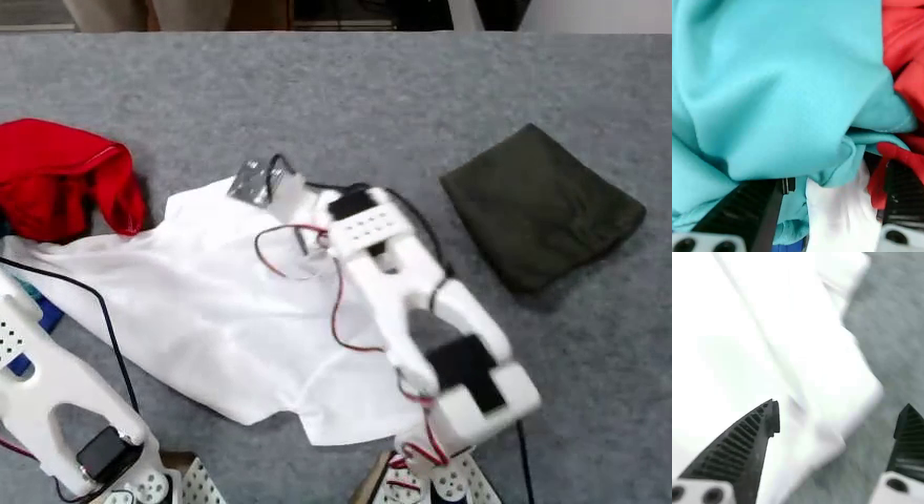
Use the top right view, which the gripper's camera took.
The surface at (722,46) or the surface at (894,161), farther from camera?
The surface at (894,161)
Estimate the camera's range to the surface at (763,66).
0.091 meters
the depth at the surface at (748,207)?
0.093 meters
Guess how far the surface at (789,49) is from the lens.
0.091 meters
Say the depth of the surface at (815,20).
0.092 meters
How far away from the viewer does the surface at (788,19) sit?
0.093 meters
